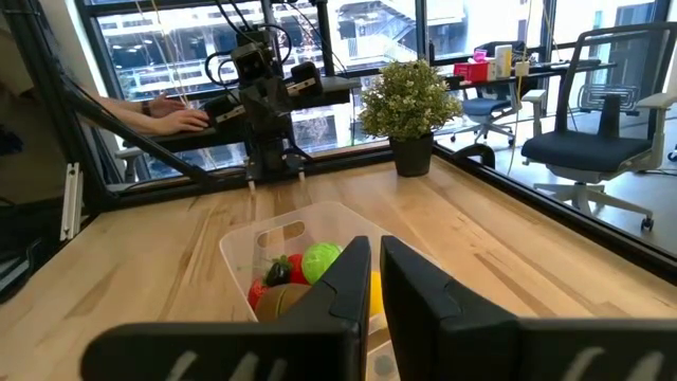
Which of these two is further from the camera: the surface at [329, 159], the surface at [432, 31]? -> surface at [432, 31]
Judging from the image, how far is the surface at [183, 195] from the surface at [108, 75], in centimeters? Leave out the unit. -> 316.8
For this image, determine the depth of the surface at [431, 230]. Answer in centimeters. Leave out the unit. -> 48.3
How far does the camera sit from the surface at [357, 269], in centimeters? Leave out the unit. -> 8.1
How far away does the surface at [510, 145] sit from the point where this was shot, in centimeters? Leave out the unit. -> 331.1
